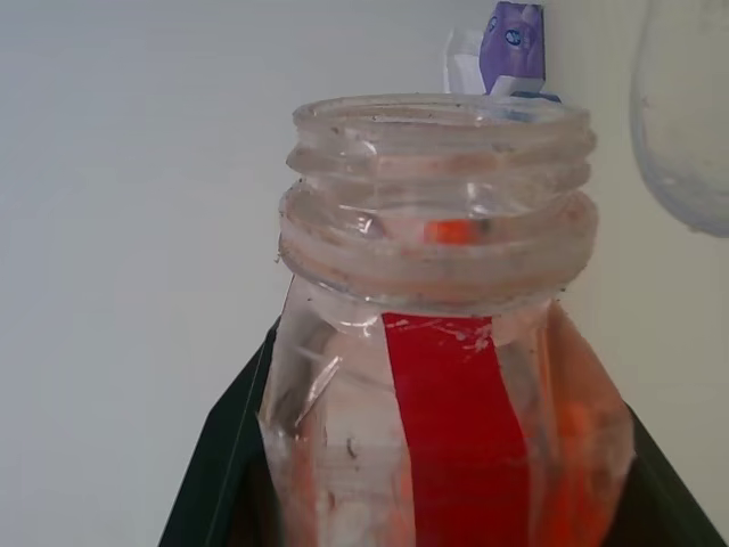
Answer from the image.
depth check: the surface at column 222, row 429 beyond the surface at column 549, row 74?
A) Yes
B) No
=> B) No
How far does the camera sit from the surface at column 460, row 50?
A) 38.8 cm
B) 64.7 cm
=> B) 64.7 cm
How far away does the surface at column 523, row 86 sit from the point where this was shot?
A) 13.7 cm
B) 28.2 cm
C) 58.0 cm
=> C) 58.0 cm
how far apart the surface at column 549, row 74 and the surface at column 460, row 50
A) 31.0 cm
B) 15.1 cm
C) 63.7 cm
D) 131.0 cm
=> B) 15.1 cm
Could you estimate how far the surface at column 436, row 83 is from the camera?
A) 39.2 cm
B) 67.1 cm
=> B) 67.1 cm
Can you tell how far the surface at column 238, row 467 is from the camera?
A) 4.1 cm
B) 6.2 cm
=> B) 6.2 cm
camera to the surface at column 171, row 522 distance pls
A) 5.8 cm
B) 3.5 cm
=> A) 5.8 cm
